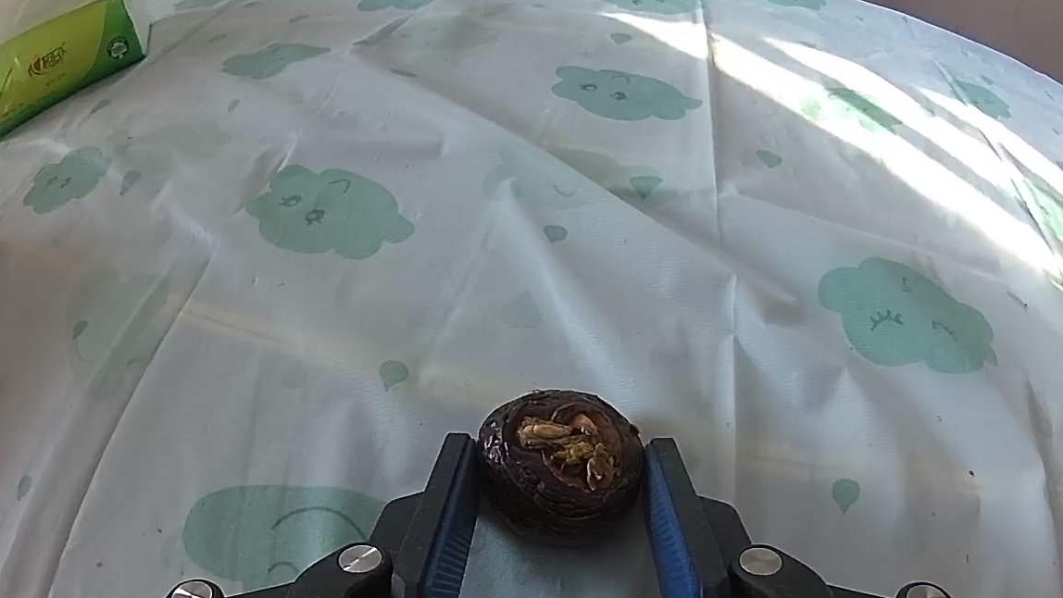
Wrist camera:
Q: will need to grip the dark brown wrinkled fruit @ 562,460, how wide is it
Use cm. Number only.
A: 3.2
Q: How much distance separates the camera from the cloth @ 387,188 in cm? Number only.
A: 19.0
